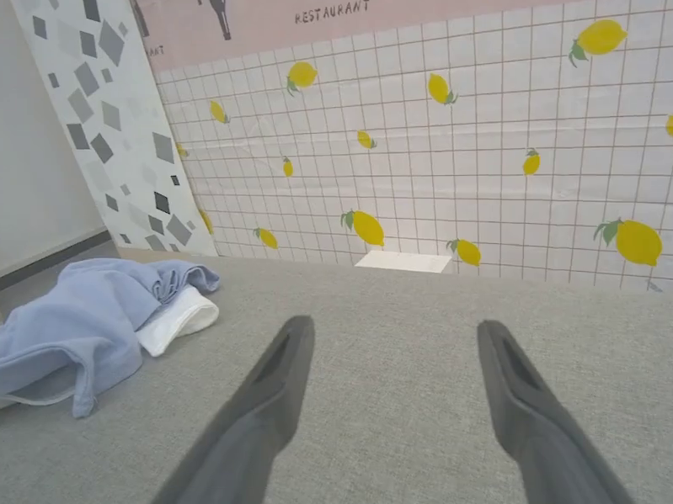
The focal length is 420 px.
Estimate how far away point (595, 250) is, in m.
0.762
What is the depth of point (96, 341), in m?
0.307
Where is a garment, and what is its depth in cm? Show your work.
Position in the image: (70, 331)
Edge pixels: (44, 295), (115, 385)
Size in the image = √((115 - 44)² + (385 - 295)²) = 115 px
Physical size ≈ 9.2 cm
Depth = focal length · physical size / size in the image = 420 · 9.2 / 115 = 33.6 cm
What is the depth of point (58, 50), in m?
1.090
